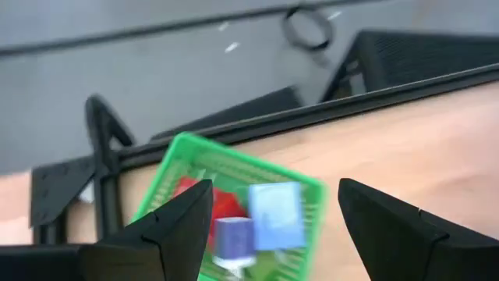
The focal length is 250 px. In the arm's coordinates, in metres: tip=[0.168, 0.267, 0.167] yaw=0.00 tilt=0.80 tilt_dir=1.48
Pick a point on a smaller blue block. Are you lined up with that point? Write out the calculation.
Smaller blue block: pixel (232, 239)
Spot straight below the gripper: (251, 223)
Error right in the image ≈ -0.015 m
Error up in the image ≈ -0.013 m
Image right, in the arm's axes = (cos(yaw), sin(yaw)) = (cos(0.00), sin(0.00)) = (1.000, 0.000)
Image up, in the arm's axes = (-sin(yaw), cos(yaw)) = (0.000, 1.000)
Move = error right × image right + error up × image up = -0.015 × (1.000, 0.000) + (-0.013) × (0.000, 1.000) = (-0.015, -0.013) m
Target = tip + move = (0.168, 0.267) + (-0.015, -0.013) = (0.153, 0.254) m
Length of the move = √((-0.015)² + (-0.013)²) = 0.01985 m
Lined up (within 0.02 m)? 0.01985 < 0.02, so yes
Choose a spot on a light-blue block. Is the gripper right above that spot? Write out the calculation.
Light-blue block: pixel (274, 215)
Spot straight below the gripper: (251, 223)
Error right in the image ≈ 0.020 m
Error up in the image ≈ 0.008 m
Image right, in the arm's axes = (cos(yaw), sin(yaw)) = (cos(0.00), sin(0.00)) = (1.000, 0.000)
Image up, in the arm's axes = (-sin(yaw), cos(yaw)) = (0.000, 1.000)
Move = error right × image right + error up × image up = 0.020 × (1.000, 0.000) + 0.008 × (0.000, 1.000) = (0.020, 0.008) m
Target = tip + move = (0.168, 0.267) + (0.020, 0.008) = (0.188, 0.275) m
Length of the move = √(0.020² + 0.008²) = 0.022 m
Lined up (within 0.02 m)? 0.022 ≥ 0.02, so no
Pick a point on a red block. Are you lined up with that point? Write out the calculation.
Red block: pixel (222, 207)
Spot straight below the gripper: (251, 223)
Error right in the image ≈ -0.024 m
Error up in the image ≈ 0.016 m
Image right, in the arm's axes = (cos(yaw), sin(yaw)) = (cos(0.00), sin(0.00)) = (1.000, 0.000)
Image up, in the arm's axes = (-sin(yaw), cos(yaw)) = (0.000, 1.000)
Move = error right × image right + error up × image up = -0.024 × (1.000, 0.000) + 0.016 × (0.000, 1.000) = (-0.024, 0.016) m
Target = tip + move = (0.168, 0.267) + (-0.024, 0.016) = (0.144, 0.283) m
Length of the move = √((-0.024)² + 0.016²) = 0.029 m
Lined up (within 0.02 m)? 0.029 ≥ 0.02, so no
